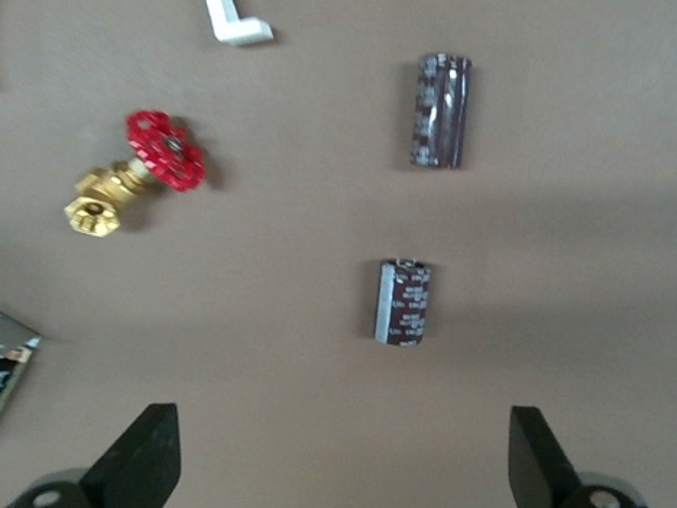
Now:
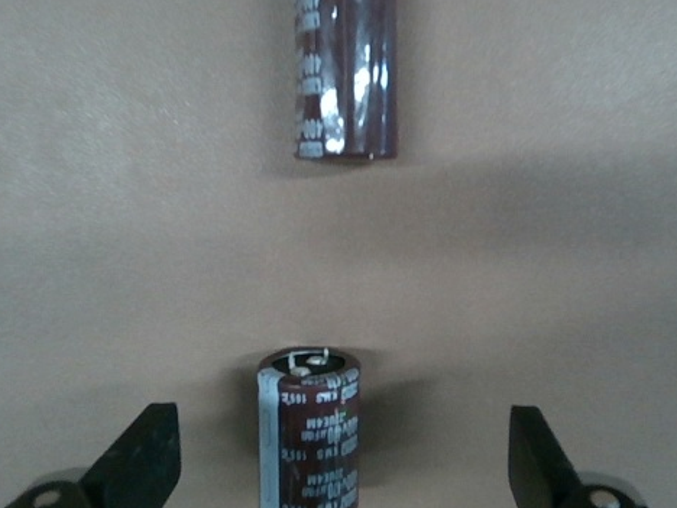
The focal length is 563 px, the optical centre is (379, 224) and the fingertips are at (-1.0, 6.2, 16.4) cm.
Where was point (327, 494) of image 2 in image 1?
[411, 325]
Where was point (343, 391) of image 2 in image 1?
[424, 277]
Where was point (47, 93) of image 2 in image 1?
[286, 117]
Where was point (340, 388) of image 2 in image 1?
[423, 275]
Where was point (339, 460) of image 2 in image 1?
[418, 310]
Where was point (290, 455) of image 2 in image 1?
[396, 303]
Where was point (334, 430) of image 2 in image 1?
[418, 295]
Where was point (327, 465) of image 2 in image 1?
[413, 311]
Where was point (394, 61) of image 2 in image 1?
[463, 123]
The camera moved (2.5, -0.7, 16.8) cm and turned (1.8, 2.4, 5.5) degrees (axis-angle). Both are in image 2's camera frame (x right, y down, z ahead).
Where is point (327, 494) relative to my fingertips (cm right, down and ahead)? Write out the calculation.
Same point in image 1: (411, 325)
Lens distortion: small
Corrected for the turn = (411, 325) rotated by (-1.8, -2.4, -5.5) degrees = (398, 341)
Disparity in y = 341 - 494 = -153 px
Pixels from centre = 341 - 224 = 117 px
Depth = (focal length × move down - pixels from centre × move ahead) / disparity = (563 × (-0.7) - 117 × 16.8) / (-153) = (-394.1 - 1965.6) / (-153) = -2359.7 / (-153) = 15.4 cm
Right of the camera = (x - centre x) × depth / focal length = (327 - 379) × 15.4 / 563 = -1.4 cm
Down from the camera = (y - centre y) × depth / focal length = (494 - 224) × 15.4 / 563 = 7.4 cm
From the fingertips = (right, down, depth) - fingertips = (-1.4, 7.4, 15.4) - (-1.0, 6.2, 16.4) = (-0.4, 1.2, -1.0) cm
Is that point where the fingertips would close? maybe
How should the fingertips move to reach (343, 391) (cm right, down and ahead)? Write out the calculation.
Same point in image 1: (424, 277)
Lens distortion: small
Corrected for the turn = (424, 277) rotated by (-1.8, -2.4, -5.5) degrees = (406, 291)
Disparity in y = 291 - 391 = -100 px
Pixels from centre = 291 - 224 = 67 px
Depth = (focal length × move down - pixels from centre × move ahead) / disparity = (563 × (-0.7) - 67 × 16.8) / (-100) = (-394.1 - 1125.6) / (-100) = -1519.7 / (-100) = 15.2 cm
Right of the camera = (x - centre x) × depth / focal length = (343 - 379) × 15.2 / 563 = -1.0 cm
Down from the camera = (y - centre y) × depth / focal length = (391 - 224) × 15.2 / 563 = 4.5 cm
From the fingertips = (right, down, depth) - fingertips = (-1.0, 4.5, 15.2) - (-1.0, 6.2, 16.4) = (0.0, -1.7, -1.2) cm
Is that point where the fingertips would close? no
